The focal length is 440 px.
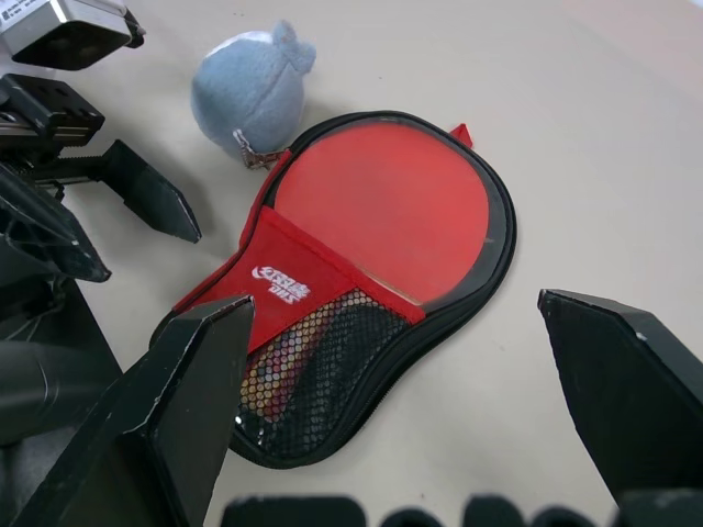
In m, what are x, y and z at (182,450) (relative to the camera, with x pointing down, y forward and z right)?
(0.028, 0.063, -0.024)

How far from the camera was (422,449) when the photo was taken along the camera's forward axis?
0.23 meters

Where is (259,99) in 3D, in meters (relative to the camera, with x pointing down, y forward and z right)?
(-0.108, 0.283, -0.057)

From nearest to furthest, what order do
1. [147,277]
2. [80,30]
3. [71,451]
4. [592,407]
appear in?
[71,451] → [592,407] → [80,30] → [147,277]

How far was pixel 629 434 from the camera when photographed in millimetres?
70

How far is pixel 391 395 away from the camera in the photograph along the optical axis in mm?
250

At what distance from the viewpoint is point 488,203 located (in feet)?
1.04

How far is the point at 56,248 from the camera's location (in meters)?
0.18

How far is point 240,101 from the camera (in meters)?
0.28

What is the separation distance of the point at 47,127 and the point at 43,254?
5.9 cm

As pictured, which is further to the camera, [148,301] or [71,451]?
[148,301]

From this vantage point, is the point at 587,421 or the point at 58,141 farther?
the point at 58,141

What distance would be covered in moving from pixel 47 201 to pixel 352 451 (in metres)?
0.19

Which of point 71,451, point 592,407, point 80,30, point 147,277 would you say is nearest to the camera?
point 71,451

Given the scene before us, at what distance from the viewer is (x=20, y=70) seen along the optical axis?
0.20 metres

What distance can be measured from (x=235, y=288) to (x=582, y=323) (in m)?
0.20

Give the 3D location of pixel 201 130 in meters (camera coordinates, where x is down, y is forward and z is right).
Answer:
(-0.090, 0.289, -0.097)

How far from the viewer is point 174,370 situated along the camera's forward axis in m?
0.07

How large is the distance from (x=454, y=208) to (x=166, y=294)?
202mm

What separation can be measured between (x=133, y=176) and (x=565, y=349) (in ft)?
0.83

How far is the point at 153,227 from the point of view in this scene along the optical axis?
0.27m

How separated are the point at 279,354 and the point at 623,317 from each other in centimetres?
19.2

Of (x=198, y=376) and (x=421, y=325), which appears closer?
(x=198, y=376)
